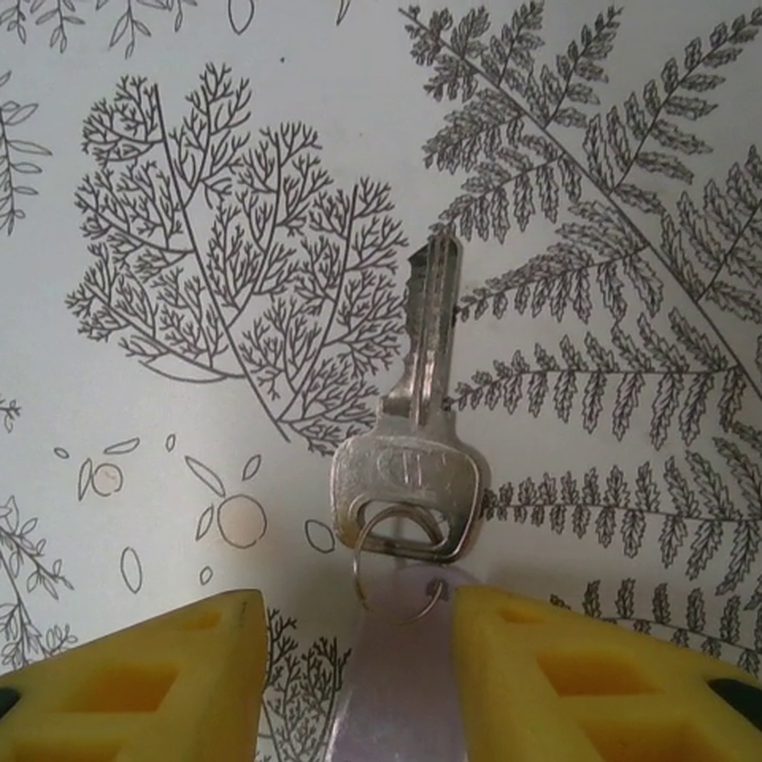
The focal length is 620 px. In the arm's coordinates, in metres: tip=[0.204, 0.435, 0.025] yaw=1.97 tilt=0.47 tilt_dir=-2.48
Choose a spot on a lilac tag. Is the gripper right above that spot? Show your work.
Lilac tag: at (397, 707)
Spot straight below the gripper: (365, 594)
Offset right in the image ≈ 0.006 m
Offset up in the image ≈ -0.019 m
Image right, in the arm's axes = (cos(yaw), sin(yaw)) = (cos(1.97), sin(1.97)) = (-0.389, 0.921)
Image up, in the arm's axes = (-sin(yaw), cos(yaw)) = (-0.921, -0.389)
Move = offset right · image right + offset up · image up = 0.006 · (-0.389, 0.921) + (-0.019) · (-0.921, -0.389) = (0.015, 0.013) m
Target = tip + move = (0.204, 0.435) + (0.015, 0.013) = (0.219, 0.448) m
Distance to move = √(0.015² + 0.013²) = 0.01985 m
Lined up (within 0.02 m)? 0.01985 < 0.02, so yes
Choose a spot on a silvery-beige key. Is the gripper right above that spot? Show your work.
Silvery-beige key: at (411, 461)
Spot straight below the gripper: (365, 594)
Offset right in the image ≈ 0.008 m
Offset up in the image ≈ 0.023 m
Image right, in the arm's axes = (cos(yaw), sin(yaw)) = (cos(1.97), sin(1.97)) = (-0.389, 0.921)
Image up, in the arm's axes = (-sin(yaw), cos(yaw)) = (-0.921, -0.389)
Move = offset right · image right + offset up · image up = 0.008 · (-0.389, 0.921) + 0.023 · (-0.921, -0.389) = (-0.024, -0.002) m
Target = tip + move = (0.204, 0.435) + (-0.024, -0.002) = (0.180, 0.433) m
Distance to move = √((-0.024)² + (-0.002)²) = 0.024 m
Lined up (within 0.02 m)? 0.024 ≥ 0.02, so no
